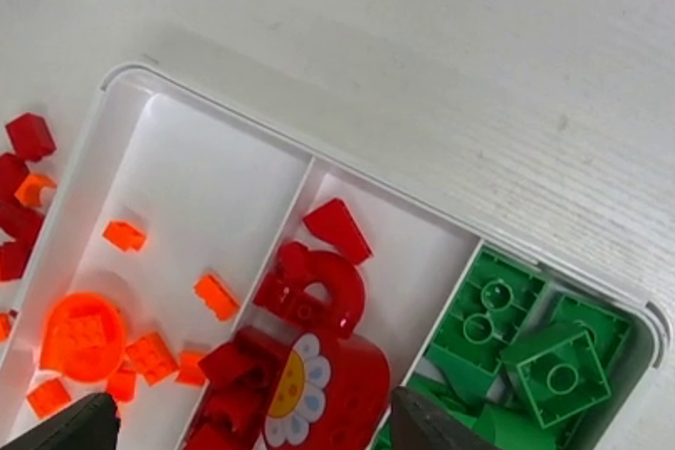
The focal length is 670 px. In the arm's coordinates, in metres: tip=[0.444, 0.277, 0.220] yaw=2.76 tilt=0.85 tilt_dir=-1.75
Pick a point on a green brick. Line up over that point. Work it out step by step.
Green brick: at (553, 365)
Going straight down, the gripper lands at: (338, 348)
Offset right in the picture ≈ 0.087 m
Offset up in the picture ≈ -0.006 m
Picture right, in the arm's axes = (cos(yaw), sin(yaw)) = (cos(2.76), sin(2.76)) = (-0.928, 0.372)
Picture up, in the arm's axes = (-sin(yaw), cos(yaw)) = (-0.372, -0.928)
Move = offset right · picture right + offset up · picture up = 0.087 · (-0.928, 0.372) + (-0.006) · (-0.372, -0.928) = (-0.079, 0.038) m
Target = tip + move = (0.444, 0.277) + (-0.079, 0.038) = (0.365, 0.315) m
Length of the move = √((-0.079)² + 0.038²) = 0.088 m
Lined up to begin with (within 0.02 m)? 0.088 ≥ 0.02, so no
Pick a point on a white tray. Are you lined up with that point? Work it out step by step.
White tray: at (222, 187)
Going straight down, the gripper lands at: (338, 348)
Offset right in the picture ≈ -0.064 m
Offset up in the picture ≈ 0.078 m
Picture right, in the arm's axes = (cos(yaw), sin(yaw)) = (cos(2.76), sin(2.76)) = (-0.928, 0.372)
Picture up, in the arm's axes = (-sin(yaw), cos(yaw)) = (-0.372, -0.928)
Move = offset right · picture right + offset up · picture up = -0.064 · (-0.928, 0.372) + 0.078 · (-0.372, -0.928) = (0.030, -0.096) m
Target = tip + move = (0.444, 0.277) + (0.030, -0.096) = (0.474, 0.181) m
Length of the move = √(0.030² + (-0.096)²) = 0.101 m
Lined up (within 0.02 m)? 0.101 ≥ 0.02, so no
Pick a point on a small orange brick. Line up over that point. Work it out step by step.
Small orange brick: at (150, 356)
Going straight down, the gripper lands at: (338, 348)
Offset right in the picture ≈ -0.100 m
Offset up in the picture ≈ -0.008 m
Picture right, in the arm's axes = (cos(yaw), sin(yaw)) = (cos(2.76), sin(2.76)) = (-0.928, 0.372)
Picture up, in the arm's axes = (-sin(yaw), cos(yaw)) = (-0.372, -0.928)
Move = offset right · picture right + offset up · picture up = -0.100 · (-0.928, 0.372) + (-0.008) · (-0.372, -0.928) = (0.096, -0.030) m
Target = tip + move = (0.444, 0.277) + (0.096, -0.030) = (0.540, 0.247) m
Length of the move = √(0.096² + (-0.030)²) = 0.101 m
Lined up to begin with (within 0.02 m)? 0.101 ≥ 0.02, so no
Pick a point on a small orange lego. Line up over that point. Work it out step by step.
Small orange lego: at (210, 287)
Going straight down, the gripper lands at: (338, 348)
Offset right in the picture ≈ -0.069 m
Offset up in the picture ≈ 0.027 m
Picture right, in the arm's axes = (cos(yaw), sin(yaw)) = (cos(2.76), sin(2.76)) = (-0.928, 0.372)
Picture up, in the arm's axes = (-sin(yaw), cos(yaw)) = (-0.372, -0.928)
Move = offset right · picture right + offset up · picture up = -0.069 · (-0.928, 0.372) + 0.027 · (-0.372, -0.928) = (0.054, -0.051) m
Target = tip + move = (0.444, 0.277) + (0.054, -0.051) = (0.498, 0.226) m
Length of the move = √(0.054² + (-0.051)²) = 0.074 m
Lined up to begin with (within 0.02 m)? 0.074 ≥ 0.02, so no
